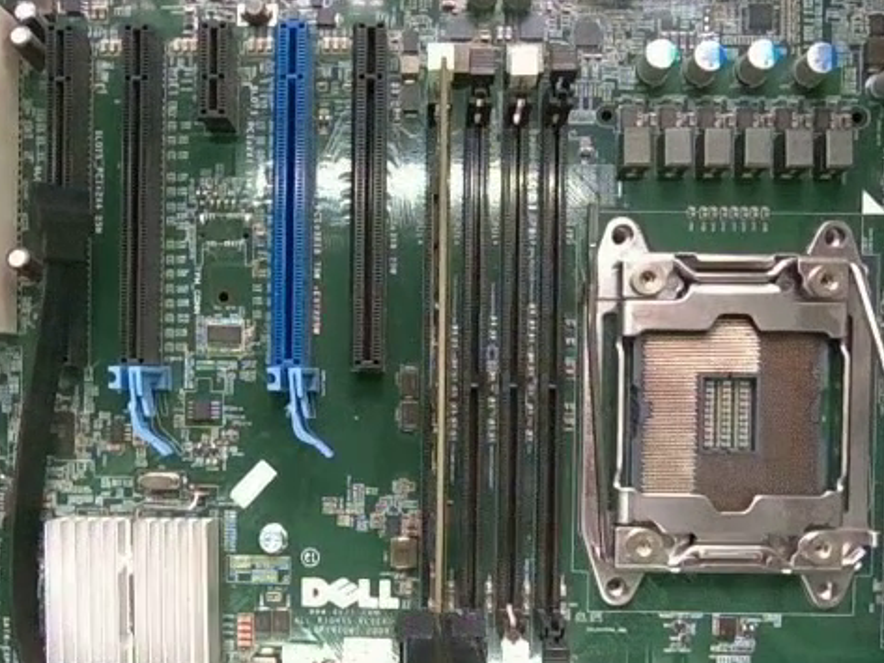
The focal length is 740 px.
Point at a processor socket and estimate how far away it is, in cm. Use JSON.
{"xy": [727, 426], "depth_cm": 19.4}
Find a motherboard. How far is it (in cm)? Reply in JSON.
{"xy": [483, 286], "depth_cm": 19.5}
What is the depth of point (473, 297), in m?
0.196
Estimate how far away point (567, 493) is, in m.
0.196
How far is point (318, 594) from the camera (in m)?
0.201
